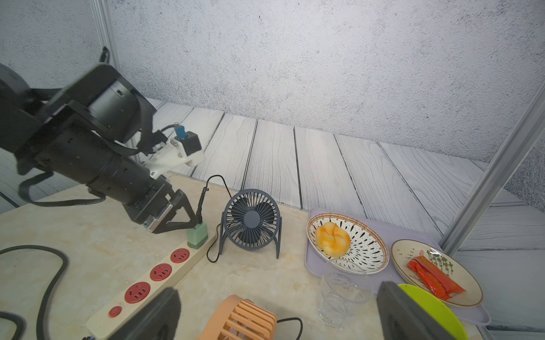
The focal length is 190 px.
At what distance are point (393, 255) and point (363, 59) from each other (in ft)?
1.805

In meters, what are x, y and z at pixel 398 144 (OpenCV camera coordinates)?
(0.492, -0.133, 0.726)

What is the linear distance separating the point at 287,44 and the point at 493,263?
0.786 m

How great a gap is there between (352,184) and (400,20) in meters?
0.454

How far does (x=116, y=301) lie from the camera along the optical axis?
1.065 feet

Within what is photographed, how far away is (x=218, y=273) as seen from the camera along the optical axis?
0.398m

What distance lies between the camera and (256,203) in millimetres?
437

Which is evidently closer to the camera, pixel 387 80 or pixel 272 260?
pixel 272 260

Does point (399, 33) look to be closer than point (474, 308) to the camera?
No

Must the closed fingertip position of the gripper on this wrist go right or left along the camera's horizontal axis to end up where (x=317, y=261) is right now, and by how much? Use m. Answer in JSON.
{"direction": "right", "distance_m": 0.109}

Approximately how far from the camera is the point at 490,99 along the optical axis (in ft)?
1.957

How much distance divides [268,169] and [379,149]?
0.362m

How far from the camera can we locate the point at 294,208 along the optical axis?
0.631m

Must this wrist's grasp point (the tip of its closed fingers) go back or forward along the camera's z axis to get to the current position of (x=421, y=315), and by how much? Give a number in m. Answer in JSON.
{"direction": "back", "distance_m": 0.029}

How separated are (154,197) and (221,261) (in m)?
0.217

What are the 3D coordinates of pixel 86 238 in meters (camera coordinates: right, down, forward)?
(-0.412, 0.119, 0.427)

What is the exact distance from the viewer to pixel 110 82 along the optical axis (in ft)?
0.694

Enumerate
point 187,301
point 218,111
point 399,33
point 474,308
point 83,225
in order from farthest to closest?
point 218,111, point 399,33, point 83,225, point 474,308, point 187,301

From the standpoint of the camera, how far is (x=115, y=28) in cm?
71.4

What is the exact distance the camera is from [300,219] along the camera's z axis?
22.49 inches

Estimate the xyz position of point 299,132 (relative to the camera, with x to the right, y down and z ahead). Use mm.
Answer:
(107, -163, 683)

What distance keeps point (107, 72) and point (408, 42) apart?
73.4 cm

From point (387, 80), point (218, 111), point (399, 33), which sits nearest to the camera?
point (399, 33)

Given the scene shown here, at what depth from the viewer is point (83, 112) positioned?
0.202 m

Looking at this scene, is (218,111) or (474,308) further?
(218,111)

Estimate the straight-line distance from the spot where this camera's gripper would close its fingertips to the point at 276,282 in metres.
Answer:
0.334

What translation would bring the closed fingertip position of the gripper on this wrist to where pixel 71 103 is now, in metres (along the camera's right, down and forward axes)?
(-0.204, -0.125, 0.100)
